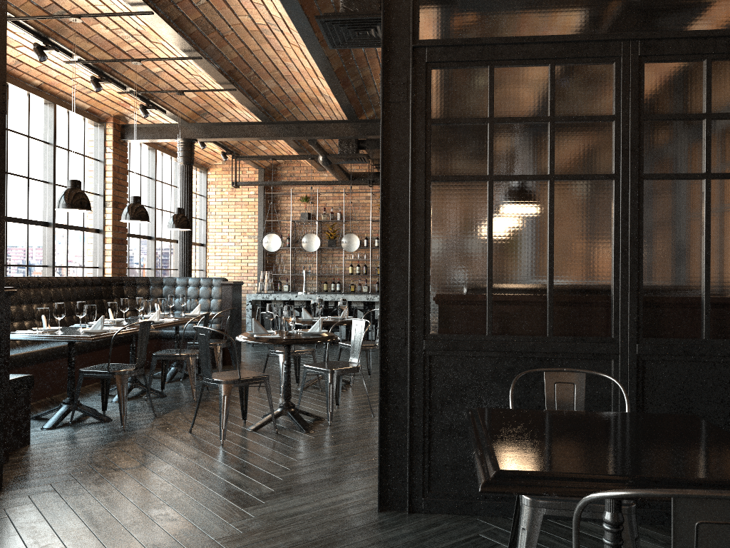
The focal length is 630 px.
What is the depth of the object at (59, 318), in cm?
524.7
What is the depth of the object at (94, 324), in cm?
537.9
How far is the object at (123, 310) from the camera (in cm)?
633.1
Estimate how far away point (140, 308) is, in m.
6.541
